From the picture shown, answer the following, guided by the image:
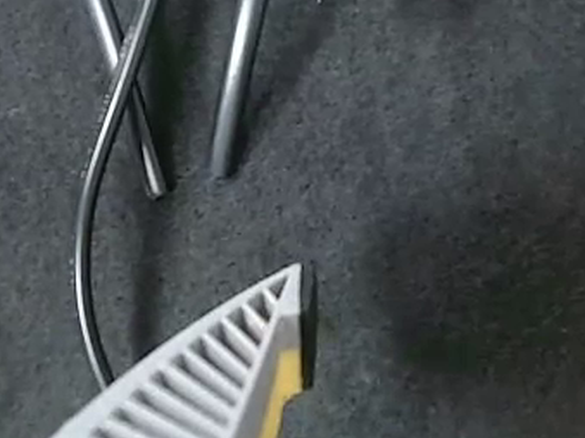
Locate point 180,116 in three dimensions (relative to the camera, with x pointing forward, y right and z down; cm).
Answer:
(15.7, -2.2, -2.0)

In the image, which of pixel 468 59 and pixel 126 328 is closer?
pixel 468 59

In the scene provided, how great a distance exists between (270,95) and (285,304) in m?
0.050

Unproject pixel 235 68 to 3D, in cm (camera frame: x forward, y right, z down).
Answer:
(14.5, -1.1, -2.8)

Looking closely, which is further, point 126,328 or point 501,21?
point 126,328

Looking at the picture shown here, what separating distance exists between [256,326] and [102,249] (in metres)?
0.060

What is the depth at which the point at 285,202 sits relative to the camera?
0.490 feet

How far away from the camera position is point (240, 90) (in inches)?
5.79

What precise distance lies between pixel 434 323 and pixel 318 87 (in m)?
0.049

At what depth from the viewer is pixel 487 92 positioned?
137 millimetres

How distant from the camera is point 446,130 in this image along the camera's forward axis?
13.9 centimetres

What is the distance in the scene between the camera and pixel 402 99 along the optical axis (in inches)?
5.57

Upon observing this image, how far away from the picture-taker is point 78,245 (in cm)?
15.6

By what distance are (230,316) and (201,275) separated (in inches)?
1.65

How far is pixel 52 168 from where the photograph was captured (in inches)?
6.55

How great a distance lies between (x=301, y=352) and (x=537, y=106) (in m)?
0.059

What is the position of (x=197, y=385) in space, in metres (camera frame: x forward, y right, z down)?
(0.102, -0.012, 0.021)

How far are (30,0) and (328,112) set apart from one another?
0.233 feet

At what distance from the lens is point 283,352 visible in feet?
0.372

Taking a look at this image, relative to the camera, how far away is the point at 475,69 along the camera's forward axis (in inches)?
5.40
